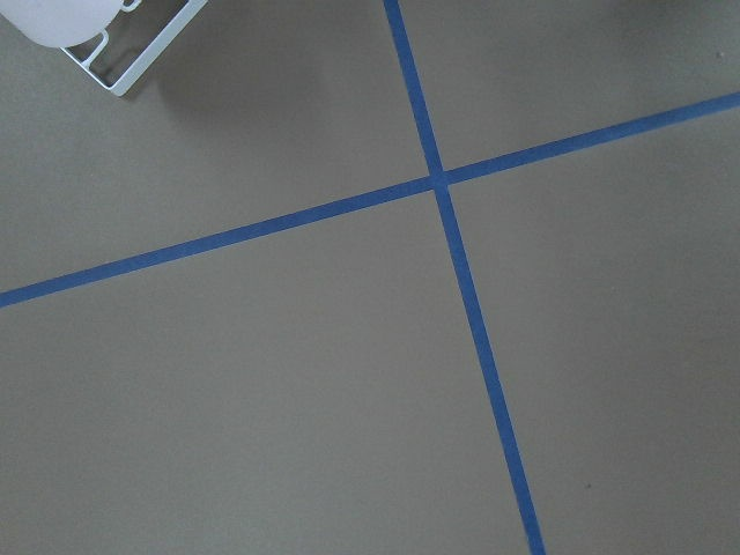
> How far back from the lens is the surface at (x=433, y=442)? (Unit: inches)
15.1in
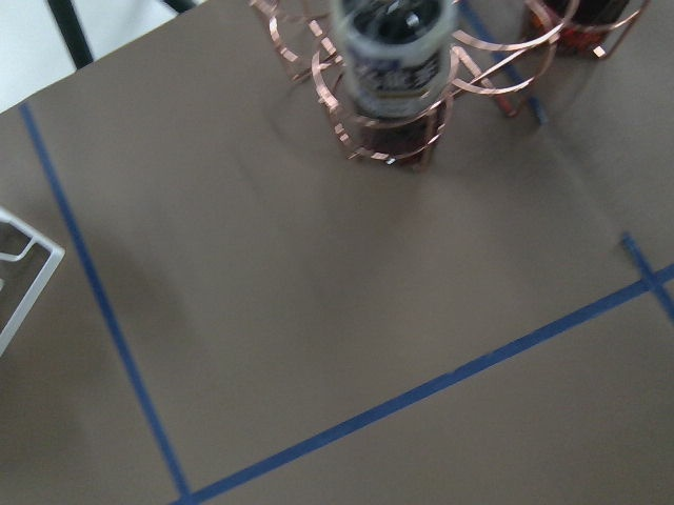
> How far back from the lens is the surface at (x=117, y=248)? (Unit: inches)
17.1in
